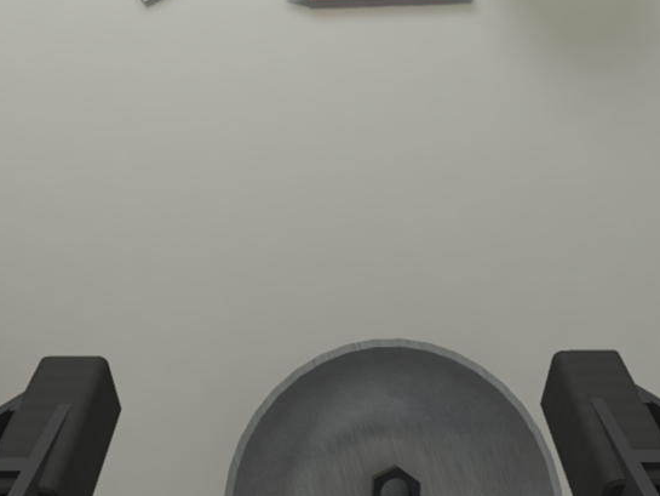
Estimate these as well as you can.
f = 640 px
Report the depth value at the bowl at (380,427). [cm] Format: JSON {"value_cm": 28}
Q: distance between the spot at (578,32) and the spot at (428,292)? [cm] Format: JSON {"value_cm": 16}
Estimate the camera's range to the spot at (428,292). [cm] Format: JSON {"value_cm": 29}
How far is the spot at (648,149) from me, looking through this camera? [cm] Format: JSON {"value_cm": 31}
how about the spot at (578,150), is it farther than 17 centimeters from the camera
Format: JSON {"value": true}
